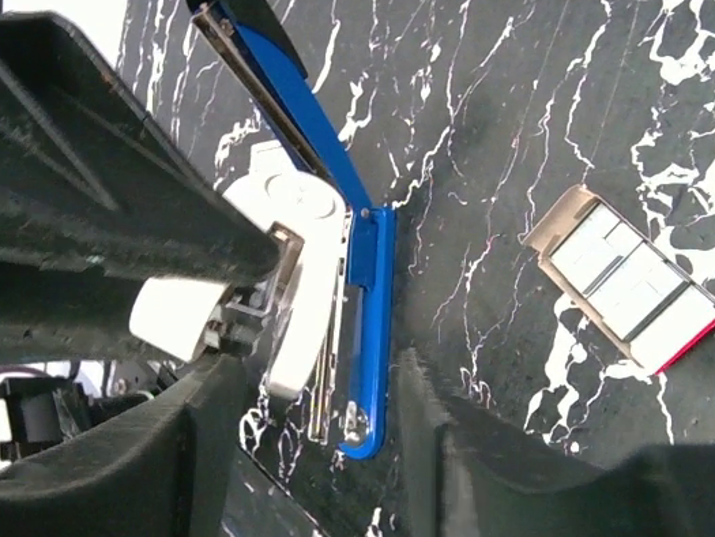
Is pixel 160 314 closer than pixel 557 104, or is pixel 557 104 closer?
pixel 160 314

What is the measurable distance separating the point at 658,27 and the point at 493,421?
230mm

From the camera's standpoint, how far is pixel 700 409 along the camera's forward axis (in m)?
0.235

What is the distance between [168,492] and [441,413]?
0.045 meters

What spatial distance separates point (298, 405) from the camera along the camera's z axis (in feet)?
1.324

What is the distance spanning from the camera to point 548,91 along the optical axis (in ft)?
0.950

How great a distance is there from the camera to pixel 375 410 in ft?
1.140

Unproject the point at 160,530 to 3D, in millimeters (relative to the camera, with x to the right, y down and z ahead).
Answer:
(-29, 38, 84)

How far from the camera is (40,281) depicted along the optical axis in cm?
13.6

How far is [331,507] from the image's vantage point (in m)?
0.378

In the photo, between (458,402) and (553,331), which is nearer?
(458,402)

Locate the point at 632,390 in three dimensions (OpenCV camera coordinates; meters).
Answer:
(0.119, 0.053, 0.254)

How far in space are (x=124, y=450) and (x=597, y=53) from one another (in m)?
0.269

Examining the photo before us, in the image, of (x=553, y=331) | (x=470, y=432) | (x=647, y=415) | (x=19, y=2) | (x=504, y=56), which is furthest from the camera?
(x=19, y=2)

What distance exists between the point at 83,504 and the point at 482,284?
26.7cm

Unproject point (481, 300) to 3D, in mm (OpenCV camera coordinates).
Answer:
(64, 17, 309)

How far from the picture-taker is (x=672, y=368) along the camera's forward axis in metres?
0.244

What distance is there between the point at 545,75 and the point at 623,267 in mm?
104

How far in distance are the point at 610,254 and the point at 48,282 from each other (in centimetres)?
21.6

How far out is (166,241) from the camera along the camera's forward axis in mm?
121

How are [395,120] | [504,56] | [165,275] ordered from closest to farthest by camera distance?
[165,275] → [504,56] → [395,120]

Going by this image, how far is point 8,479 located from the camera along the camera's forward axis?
0.224 feet
